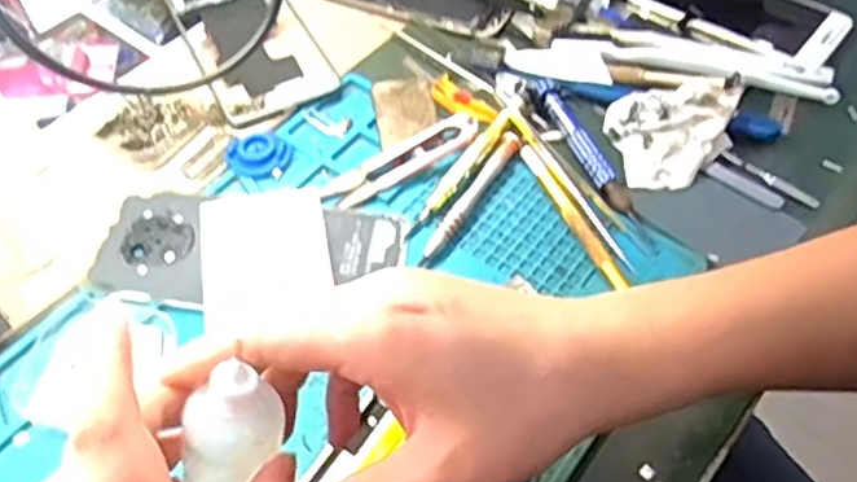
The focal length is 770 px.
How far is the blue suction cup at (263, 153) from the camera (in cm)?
44.8
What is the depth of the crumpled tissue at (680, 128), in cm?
44.8
